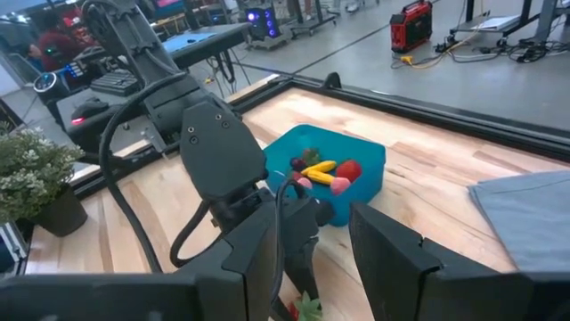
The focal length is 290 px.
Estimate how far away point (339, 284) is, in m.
0.335
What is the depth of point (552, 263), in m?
0.284
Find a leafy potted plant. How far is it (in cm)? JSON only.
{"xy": [38, 199], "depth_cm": 47.2}
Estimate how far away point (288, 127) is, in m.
0.679
